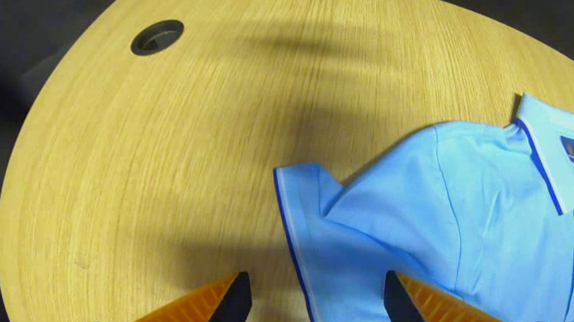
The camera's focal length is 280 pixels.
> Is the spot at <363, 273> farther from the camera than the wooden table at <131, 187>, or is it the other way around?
The wooden table at <131, 187> sits farther back.
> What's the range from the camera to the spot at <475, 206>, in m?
It's roughly 0.159 metres from the lens.
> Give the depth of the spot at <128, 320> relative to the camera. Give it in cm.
Maybe 14.3 centimetres.
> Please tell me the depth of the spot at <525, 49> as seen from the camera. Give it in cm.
Maybe 21.9 centimetres.
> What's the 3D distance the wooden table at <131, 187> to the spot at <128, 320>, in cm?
It's about 11.4 centimetres.
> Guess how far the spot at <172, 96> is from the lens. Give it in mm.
The camera is 199 millimetres from the spot at <172, 96>.
